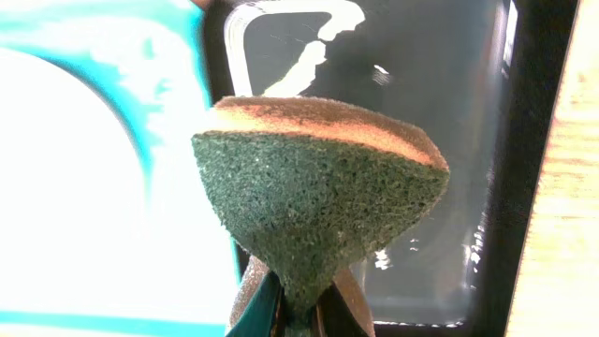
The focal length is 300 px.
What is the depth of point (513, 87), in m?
0.178
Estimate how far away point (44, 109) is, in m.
0.239
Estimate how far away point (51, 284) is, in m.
0.313
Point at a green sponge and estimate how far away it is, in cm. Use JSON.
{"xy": [319, 192], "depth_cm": 6.7}
